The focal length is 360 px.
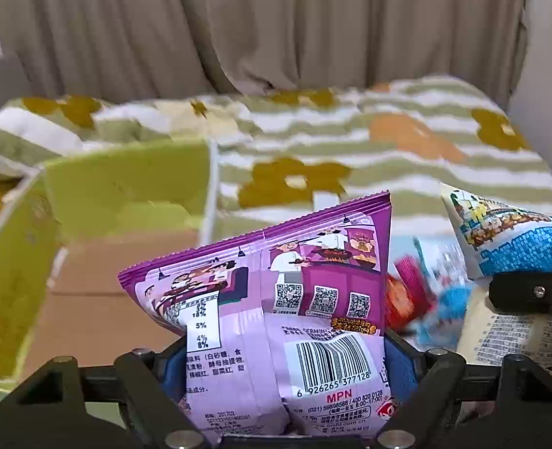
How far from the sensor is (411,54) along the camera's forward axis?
49.04 inches

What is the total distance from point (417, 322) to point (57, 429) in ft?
0.939

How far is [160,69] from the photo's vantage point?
133.9 cm

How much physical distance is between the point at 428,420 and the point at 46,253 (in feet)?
1.572

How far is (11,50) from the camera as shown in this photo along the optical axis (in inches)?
43.04

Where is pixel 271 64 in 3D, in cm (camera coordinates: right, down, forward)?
(-2.1, -61.0, 127.5)

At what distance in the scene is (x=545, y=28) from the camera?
2.976 ft

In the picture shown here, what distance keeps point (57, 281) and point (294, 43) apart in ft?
3.756

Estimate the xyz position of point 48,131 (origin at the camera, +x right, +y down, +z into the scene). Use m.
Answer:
(-0.589, -0.250, 0.778)

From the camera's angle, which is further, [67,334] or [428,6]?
[428,6]

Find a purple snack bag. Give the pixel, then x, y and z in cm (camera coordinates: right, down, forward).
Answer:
(275, 296), at (0.0, 2.5, 12.5)

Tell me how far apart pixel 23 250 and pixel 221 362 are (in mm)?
378

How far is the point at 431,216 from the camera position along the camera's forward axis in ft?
2.250

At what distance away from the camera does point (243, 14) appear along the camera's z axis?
3.702 ft

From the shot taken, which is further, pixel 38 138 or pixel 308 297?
pixel 38 138

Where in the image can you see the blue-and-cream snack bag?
(530,238)

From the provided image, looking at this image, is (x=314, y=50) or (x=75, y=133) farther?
(x=314, y=50)

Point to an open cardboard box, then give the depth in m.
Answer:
(101, 287), 0.411 m

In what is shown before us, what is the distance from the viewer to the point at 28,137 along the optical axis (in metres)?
0.752

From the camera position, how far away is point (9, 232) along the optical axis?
333mm

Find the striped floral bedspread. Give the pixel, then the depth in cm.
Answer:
[342,147], 94.9 cm
